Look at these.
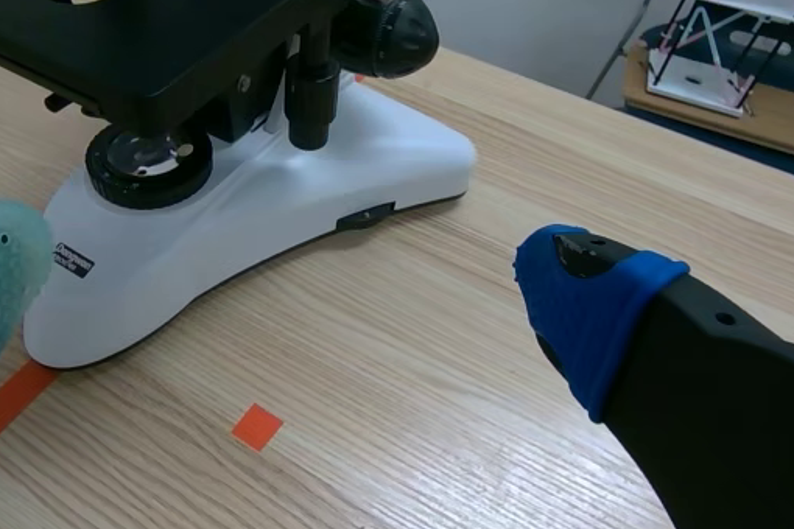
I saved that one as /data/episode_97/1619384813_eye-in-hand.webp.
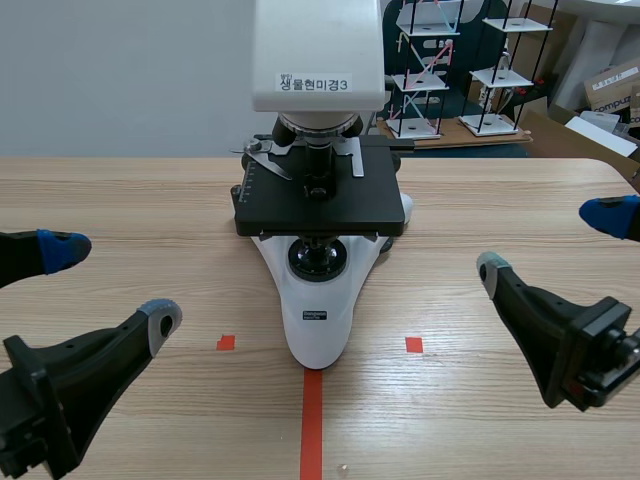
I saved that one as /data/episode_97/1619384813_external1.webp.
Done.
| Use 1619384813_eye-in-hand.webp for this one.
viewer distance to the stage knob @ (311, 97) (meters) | 0.298 |
